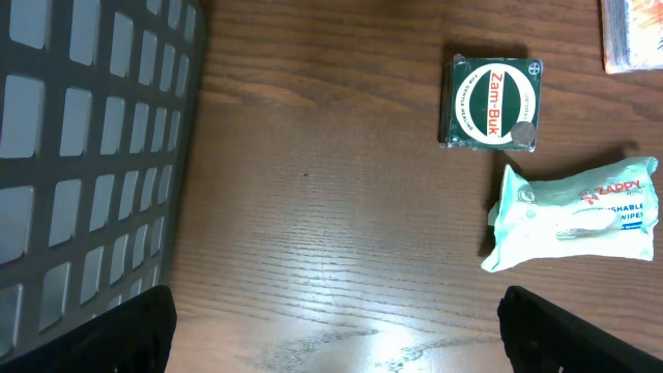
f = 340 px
The range from the camera to the wipes pack at (x=575, y=211) is 22.4 centimeters.
The distance between the lens and the green tin at (x=489, y=103) is 23.2 centimeters.
The spot at (x=246, y=65) sits 26.5 centimeters from the camera.
Depth comparison of the spot at (x=413, y=281) and the spot at (x=113, y=340): the farther is the spot at (x=413, y=281).
A string stretched from the spot at (x=478, y=254) to the green tin at (x=489, y=103) would measure 11.9 centimeters.
Looking through the camera, the spot at (x=366, y=313) is about 28.0 centimeters away.
